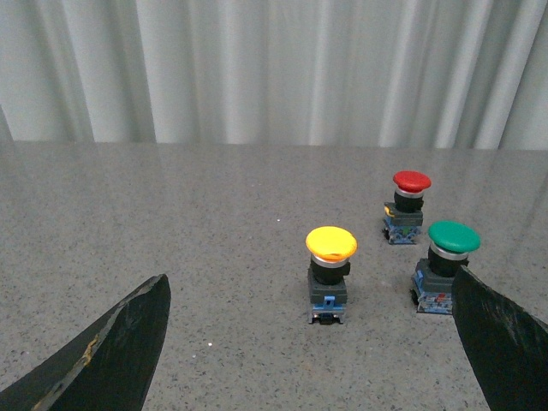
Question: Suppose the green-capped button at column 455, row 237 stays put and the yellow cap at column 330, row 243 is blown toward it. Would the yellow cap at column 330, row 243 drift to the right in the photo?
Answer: Yes

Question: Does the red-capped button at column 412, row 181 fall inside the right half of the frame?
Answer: Yes

